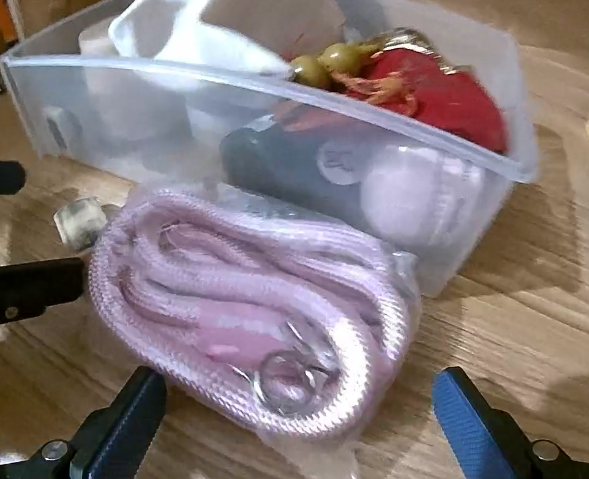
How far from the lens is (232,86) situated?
11.0cm

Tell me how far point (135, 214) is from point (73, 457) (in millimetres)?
90

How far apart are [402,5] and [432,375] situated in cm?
20.7

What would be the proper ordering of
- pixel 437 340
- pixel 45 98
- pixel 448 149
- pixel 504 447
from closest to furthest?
pixel 504 447, pixel 448 149, pixel 437 340, pixel 45 98

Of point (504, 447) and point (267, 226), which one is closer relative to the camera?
point (504, 447)

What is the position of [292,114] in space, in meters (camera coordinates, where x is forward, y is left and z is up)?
(0.109, 0.001, 0.038)

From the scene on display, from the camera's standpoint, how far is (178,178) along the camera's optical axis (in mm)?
162

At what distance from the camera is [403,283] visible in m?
0.116

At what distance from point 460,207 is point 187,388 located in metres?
0.098

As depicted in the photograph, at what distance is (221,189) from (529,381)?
0.474 feet

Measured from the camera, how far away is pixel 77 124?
0.538 feet

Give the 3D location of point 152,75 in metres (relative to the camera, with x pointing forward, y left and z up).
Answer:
(0.120, 0.050, 0.059)

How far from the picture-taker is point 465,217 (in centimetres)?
10.9

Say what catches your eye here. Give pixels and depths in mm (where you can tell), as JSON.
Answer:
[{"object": "clear plastic bin", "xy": [427, 136]}, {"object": "small worn eraser-like block", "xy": [79, 222], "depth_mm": 154}]

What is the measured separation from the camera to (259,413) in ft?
0.309

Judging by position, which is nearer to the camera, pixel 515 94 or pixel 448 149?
pixel 448 149

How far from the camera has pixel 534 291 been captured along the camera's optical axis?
5.86 inches

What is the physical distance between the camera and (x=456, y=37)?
19.3cm
